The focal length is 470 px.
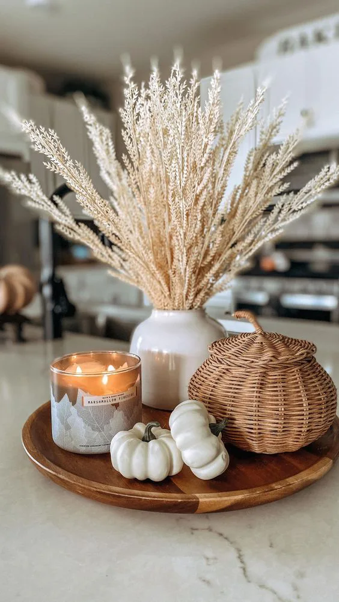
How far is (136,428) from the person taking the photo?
488mm

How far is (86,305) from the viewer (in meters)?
2.62

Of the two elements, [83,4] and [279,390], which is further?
[83,4]

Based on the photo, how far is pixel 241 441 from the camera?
0.50 m

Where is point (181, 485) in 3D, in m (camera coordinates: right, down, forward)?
(0.01, 0.18, 0.45)

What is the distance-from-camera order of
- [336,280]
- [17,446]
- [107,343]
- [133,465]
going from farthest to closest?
[336,280], [107,343], [17,446], [133,465]

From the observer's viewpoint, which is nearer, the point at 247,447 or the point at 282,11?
the point at 247,447

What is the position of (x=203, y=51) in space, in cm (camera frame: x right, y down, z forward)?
(24, -173, 325)

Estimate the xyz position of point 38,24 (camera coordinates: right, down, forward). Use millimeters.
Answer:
(-778, -1643, 2781)

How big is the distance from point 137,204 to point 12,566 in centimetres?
45

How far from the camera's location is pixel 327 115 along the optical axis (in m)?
2.34

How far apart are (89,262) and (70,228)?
10.9ft

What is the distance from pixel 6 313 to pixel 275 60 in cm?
192

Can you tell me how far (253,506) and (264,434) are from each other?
0.25ft

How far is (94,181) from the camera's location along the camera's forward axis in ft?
2.58

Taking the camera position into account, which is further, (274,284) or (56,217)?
(274,284)

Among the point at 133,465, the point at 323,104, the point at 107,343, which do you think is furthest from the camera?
the point at 323,104

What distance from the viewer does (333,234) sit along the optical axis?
352 cm

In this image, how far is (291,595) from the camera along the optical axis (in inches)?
13.4

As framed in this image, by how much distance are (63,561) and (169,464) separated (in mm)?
123

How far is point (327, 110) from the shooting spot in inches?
90.7

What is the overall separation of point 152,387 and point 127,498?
23 centimetres

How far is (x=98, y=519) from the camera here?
0.43 metres
